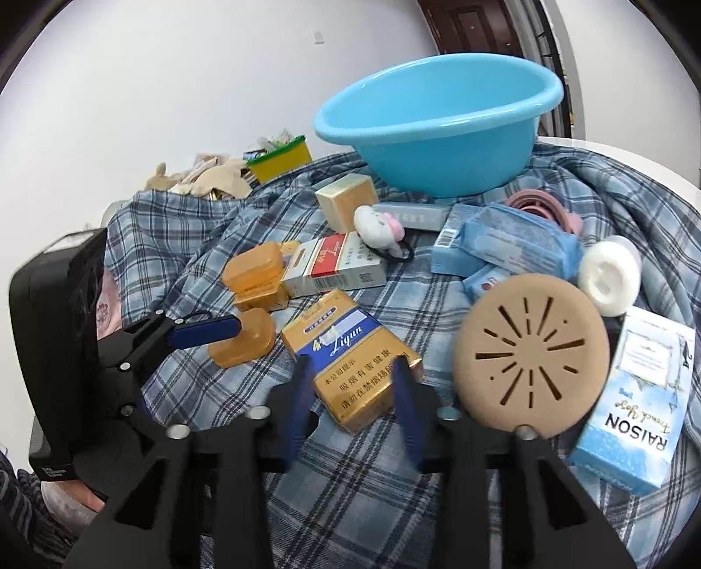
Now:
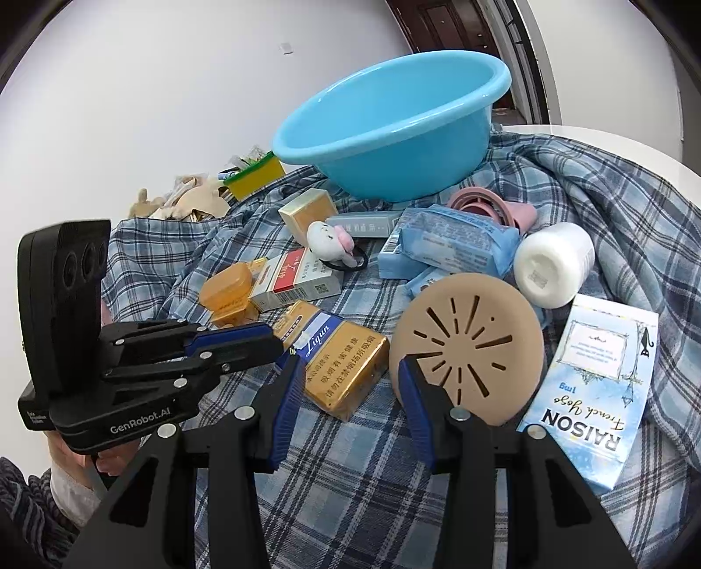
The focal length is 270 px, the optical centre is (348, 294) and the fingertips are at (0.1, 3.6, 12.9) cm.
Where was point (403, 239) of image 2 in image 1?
[466, 233]
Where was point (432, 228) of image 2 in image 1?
[498, 225]
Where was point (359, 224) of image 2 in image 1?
[408, 214]
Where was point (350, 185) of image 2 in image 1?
[392, 174]
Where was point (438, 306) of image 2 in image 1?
[510, 305]
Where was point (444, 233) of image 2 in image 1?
[511, 231]
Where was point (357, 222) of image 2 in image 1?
[407, 211]
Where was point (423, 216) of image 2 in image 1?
[488, 212]
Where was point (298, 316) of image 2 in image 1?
[331, 307]
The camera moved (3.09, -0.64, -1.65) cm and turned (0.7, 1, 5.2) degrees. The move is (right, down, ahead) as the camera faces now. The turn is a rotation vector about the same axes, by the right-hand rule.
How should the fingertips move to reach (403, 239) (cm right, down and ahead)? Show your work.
Match in image 1: (466, 233)
Lens distortion: too large to triangulate
Depth by eye ~ 17.5 cm
Right of the camera ~ 3.7 cm
Down from the camera ~ -3.7 cm
From the fingertips = (right, down, depth) - fingertips = (3.7, -3.7, 17.5) - (0.1, 3.6, 12.9) = (3.6, -7.3, 4.6) cm
If I closed now, would that point be between the fingertips? no
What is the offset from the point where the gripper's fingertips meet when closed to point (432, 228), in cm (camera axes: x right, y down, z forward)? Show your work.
Match in image 1: (498, 225)
Lens distortion: too large to triangulate
Depth by eye ~ 15.7 cm
Right of the camera ~ 5.1 cm
Down from the camera ~ -4.0 cm
From the fingertips = (right, down, depth) - fingertips = (5.1, -4.0, 15.7) - (0.1, 3.6, 12.9) = (5.0, -7.6, 2.8) cm
If I closed now, would that point be between the fingertips? no
